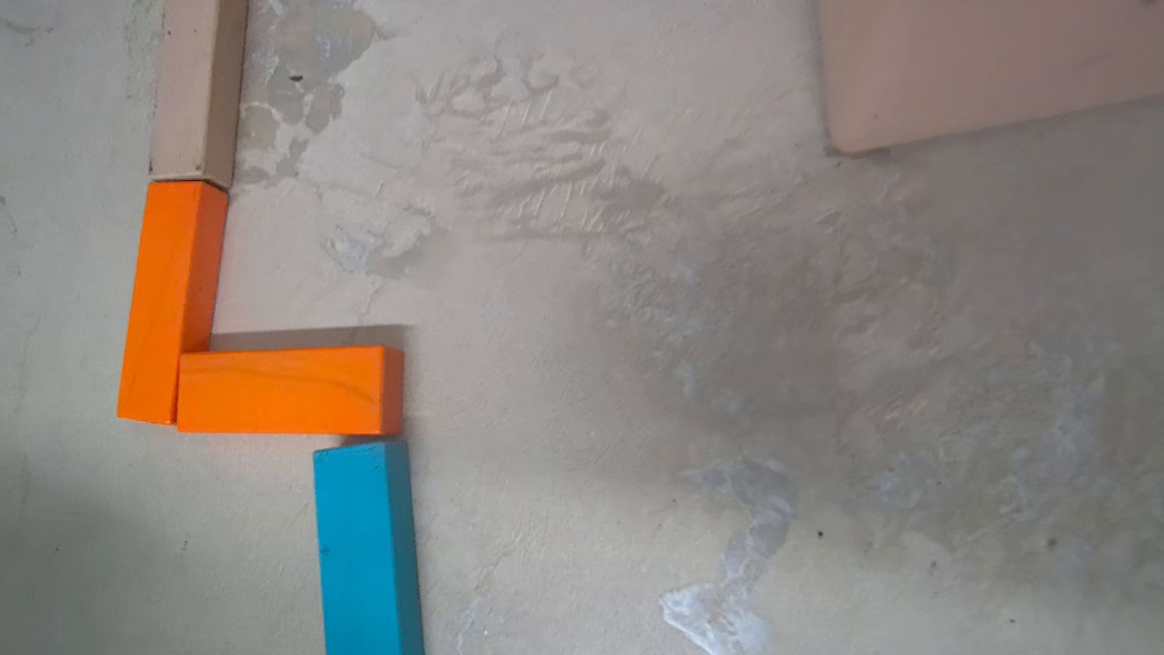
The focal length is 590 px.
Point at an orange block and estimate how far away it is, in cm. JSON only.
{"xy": [179, 260], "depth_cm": 23.1}
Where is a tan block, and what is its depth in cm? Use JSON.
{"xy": [202, 52], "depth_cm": 23.5}
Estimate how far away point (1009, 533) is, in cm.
15.4
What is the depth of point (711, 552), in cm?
17.6
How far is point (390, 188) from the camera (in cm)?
22.1
